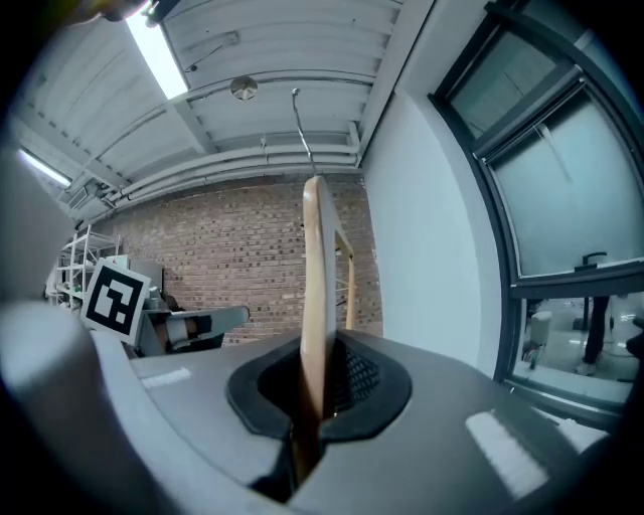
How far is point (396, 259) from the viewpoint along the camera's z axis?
1.249 metres

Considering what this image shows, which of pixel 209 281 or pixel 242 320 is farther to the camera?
pixel 209 281

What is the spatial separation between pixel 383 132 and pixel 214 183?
2041mm

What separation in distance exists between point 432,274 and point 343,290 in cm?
83.6

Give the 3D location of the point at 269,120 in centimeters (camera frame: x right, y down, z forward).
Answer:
(-59.1, -145.5, 122.9)

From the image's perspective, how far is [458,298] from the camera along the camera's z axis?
2.104 feet

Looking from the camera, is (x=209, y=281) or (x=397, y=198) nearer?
(x=397, y=198)

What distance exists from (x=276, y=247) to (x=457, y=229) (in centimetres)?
151.2

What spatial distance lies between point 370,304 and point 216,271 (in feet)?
5.638

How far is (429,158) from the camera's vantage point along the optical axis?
28.95 inches

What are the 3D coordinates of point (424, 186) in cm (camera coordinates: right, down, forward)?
(64.5, -46.3, 83.5)

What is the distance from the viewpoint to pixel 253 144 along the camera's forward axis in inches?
59.24

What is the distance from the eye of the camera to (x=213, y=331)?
140 mm

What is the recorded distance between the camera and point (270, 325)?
1.441m

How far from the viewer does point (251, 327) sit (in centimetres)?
141.7

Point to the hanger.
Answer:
(316, 281)

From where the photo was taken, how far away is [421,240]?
935 mm

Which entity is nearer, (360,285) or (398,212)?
(398,212)
